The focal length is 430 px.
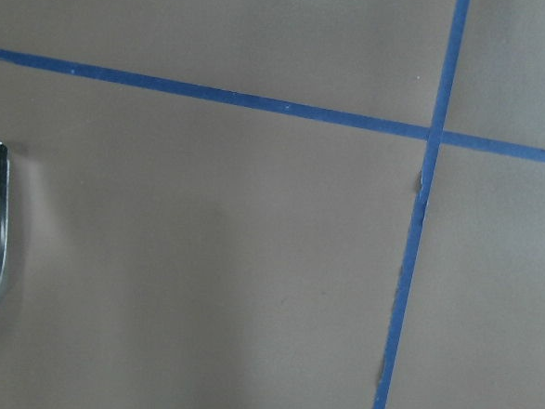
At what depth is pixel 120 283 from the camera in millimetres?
344

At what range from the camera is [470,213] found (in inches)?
13.41

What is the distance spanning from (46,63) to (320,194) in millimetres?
237

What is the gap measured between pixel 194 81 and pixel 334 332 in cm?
22.8

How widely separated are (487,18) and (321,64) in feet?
0.441

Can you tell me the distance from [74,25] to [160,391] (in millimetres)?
297

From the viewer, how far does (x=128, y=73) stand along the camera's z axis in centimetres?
33.4

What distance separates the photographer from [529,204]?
1.116 ft

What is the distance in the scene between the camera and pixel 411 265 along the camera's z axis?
343 millimetres

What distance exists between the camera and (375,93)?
0.335 m

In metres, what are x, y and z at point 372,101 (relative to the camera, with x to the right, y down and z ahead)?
(0.079, -0.080, 0.335)

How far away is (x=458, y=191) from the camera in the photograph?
340mm

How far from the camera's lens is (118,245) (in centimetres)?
34.2

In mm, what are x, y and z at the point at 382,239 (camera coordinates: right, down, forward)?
(87, 28, 342)

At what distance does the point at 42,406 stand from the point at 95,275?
0.117 metres

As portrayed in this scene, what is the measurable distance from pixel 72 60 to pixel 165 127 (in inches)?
3.48

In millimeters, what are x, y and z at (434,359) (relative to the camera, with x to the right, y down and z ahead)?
(131, 125, 348)

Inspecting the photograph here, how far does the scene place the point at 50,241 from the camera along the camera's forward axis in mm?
342
